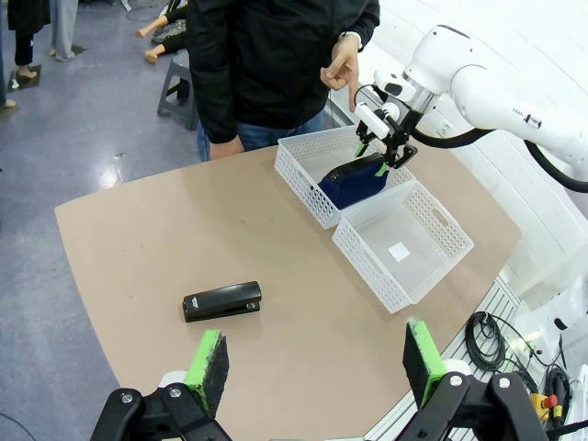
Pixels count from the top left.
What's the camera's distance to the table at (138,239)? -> It's about 512 millimeters away.
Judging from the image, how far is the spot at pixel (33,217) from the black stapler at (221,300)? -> They're about 1468 millimeters apart.
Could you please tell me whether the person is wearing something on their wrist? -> Yes, they are.
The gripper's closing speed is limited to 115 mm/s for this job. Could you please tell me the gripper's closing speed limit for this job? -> 115 mm/s
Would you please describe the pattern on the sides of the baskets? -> The sides are covered with a grid of small holes.
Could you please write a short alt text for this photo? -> A robot arm reaches into a white basket on a tan table while a person stands beside it.
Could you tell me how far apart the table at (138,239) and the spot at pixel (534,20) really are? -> Close to 2013 millimeters.
